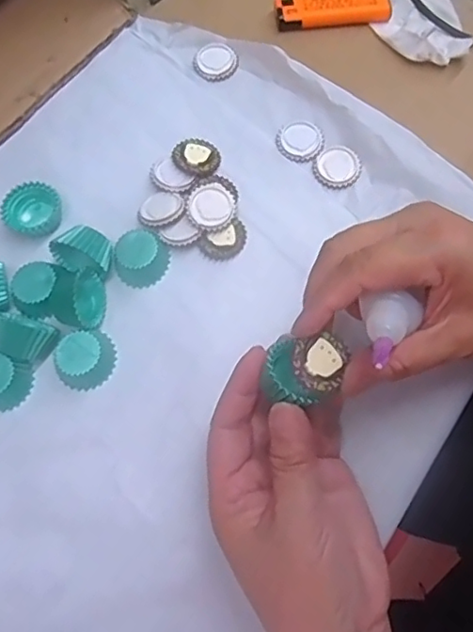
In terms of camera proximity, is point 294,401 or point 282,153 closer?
point 294,401

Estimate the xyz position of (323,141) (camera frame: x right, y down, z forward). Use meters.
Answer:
(0.055, -0.111, 0.357)

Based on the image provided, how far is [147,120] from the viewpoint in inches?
14.78

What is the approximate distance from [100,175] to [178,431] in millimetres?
165

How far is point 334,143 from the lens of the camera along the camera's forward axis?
13.97 inches

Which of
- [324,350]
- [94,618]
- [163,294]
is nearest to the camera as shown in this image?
[324,350]

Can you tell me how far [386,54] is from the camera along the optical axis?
38.4 cm

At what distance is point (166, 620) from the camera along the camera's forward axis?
0.302 meters

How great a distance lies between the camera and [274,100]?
369 millimetres

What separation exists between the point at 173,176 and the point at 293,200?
75mm

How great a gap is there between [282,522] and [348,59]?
11.83 inches

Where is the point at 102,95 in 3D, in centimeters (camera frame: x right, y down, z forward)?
(-8.8, -14.7, 38.1)

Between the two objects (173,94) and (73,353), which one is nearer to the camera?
(73,353)

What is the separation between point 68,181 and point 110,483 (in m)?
0.180

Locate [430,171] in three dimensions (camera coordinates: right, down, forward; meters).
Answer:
(0.117, -0.088, 0.340)

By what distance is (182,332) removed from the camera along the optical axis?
0.339m

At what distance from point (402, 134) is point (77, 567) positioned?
0.963ft

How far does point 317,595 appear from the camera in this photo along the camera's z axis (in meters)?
0.260

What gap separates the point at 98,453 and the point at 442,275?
19.8cm

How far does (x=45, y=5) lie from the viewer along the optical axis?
395 millimetres

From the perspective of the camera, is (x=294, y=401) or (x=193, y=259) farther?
(x=193, y=259)

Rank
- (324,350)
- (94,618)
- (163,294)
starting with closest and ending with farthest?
(324,350) < (94,618) < (163,294)

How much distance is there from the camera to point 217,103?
0.373m
